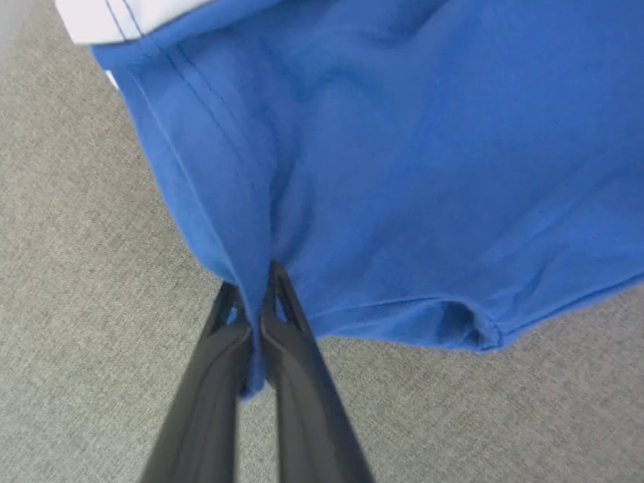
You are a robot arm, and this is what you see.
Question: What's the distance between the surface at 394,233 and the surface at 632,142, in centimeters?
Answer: 7.4 cm

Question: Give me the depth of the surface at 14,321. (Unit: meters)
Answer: 0.159 m

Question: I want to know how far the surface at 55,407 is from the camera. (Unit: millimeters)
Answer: 158 mm

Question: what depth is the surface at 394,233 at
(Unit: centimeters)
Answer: 11.7 cm

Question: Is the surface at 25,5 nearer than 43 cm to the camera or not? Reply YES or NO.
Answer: YES

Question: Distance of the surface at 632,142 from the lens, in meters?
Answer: 0.117 m

